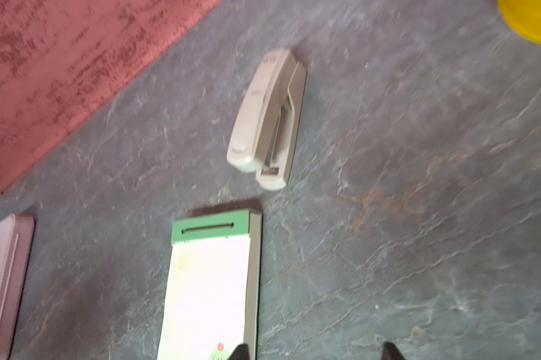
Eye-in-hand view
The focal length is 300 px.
(1) Where along the depth axis is the green strip @ (229, 224), counting from the camera?
(A) 24.3 cm
(B) 12.2 cm
Solution: (A) 24.3 cm
(2) How long is the beige stapler physically?
(A) 4.8 cm
(B) 10.0 cm
Solution: (B) 10.0 cm
(3) open gripper how much for the beige stapler?
(A) 2.3 cm
(B) 7.5 cm
(C) 3.4 cm
(D) 5.0 cm
Solution: (D) 5.0 cm
(4) If you measured straight from the beige stapler @ (261, 148) to the green strip @ (229, 224) with a ruler, what would you get?
(A) 3.4 cm
(B) 6.8 cm
Solution: (B) 6.8 cm
(5) Give me the range from the camera to the beige stapler.
(A) 21.6 cm
(B) 35.1 cm
Solution: (A) 21.6 cm
